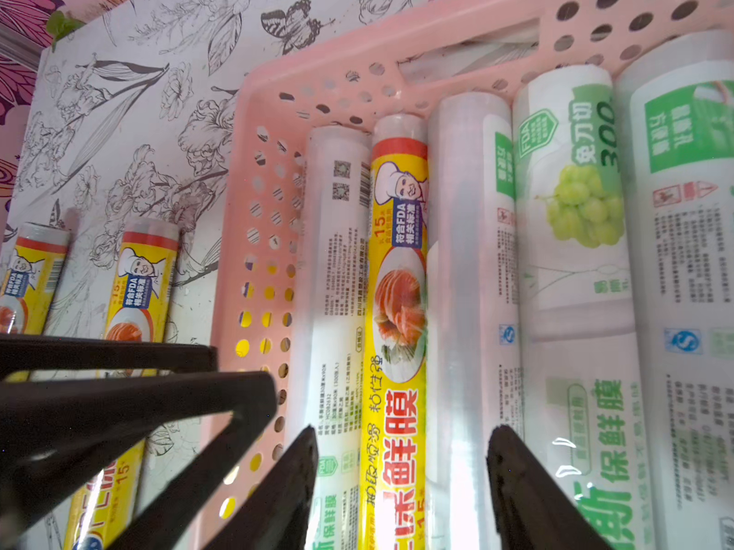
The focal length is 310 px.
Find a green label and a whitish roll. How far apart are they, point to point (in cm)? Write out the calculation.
Green label: at (695, 119), depth ≈ 12.4 cm
Whitish roll: at (475, 384), depth ≈ 14.3 cm
Offset across the image ≈ 13.5 cm
Depth offset = 14.3 - 12.4 = 1.9 cm
Distance = √(offset across the image² + depth offset²) = √(13.5² + 1.9²) = 13.6 cm
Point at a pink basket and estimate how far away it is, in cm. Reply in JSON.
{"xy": [341, 83], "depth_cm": 17.3}
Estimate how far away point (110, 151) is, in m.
0.383
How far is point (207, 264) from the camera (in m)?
0.290
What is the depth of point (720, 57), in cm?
12.5
